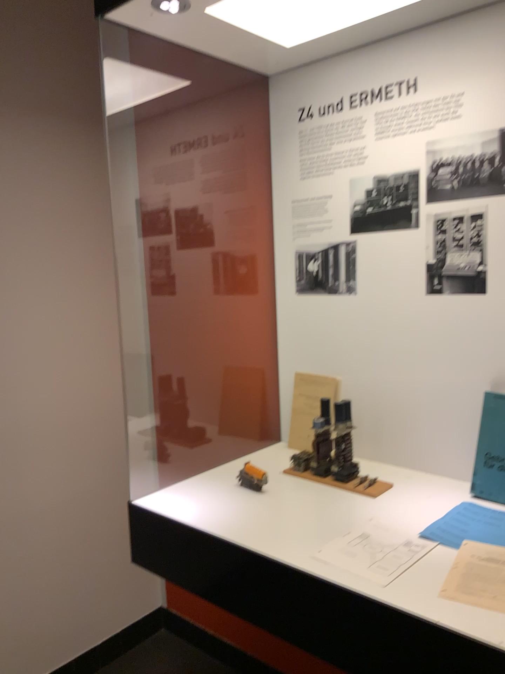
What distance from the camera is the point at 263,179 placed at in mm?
1730

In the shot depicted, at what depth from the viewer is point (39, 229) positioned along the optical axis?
6.06 ft

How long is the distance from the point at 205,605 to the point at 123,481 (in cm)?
57

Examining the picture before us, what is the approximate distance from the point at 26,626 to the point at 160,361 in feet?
3.27

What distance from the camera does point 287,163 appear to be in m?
1.64

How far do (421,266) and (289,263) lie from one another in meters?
0.40

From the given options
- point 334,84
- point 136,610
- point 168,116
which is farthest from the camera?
point 136,610

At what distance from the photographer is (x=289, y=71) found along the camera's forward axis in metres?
1.57

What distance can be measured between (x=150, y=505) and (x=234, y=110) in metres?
1.21

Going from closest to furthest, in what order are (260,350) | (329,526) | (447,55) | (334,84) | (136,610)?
(329,526) < (447,55) < (334,84) < (260,350) < (136,610)

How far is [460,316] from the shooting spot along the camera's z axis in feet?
4.37

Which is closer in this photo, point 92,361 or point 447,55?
point 447,55

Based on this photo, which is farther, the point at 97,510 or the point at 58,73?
the point at 97,510

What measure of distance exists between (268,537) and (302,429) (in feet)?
1.76

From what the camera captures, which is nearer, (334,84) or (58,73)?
(334,84)

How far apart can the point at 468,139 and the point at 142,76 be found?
1266 mm

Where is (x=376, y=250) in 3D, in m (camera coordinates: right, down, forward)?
(0.32, -0.21, 1.47)

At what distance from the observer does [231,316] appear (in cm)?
189

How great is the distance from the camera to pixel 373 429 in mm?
1518

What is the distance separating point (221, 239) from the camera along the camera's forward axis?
6.15 ft

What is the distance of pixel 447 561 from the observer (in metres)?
0.99

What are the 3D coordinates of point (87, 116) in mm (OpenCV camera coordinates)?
(-578, -750, 1982)

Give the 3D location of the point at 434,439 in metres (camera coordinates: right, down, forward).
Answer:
(0.45, 0.27, 1.40)
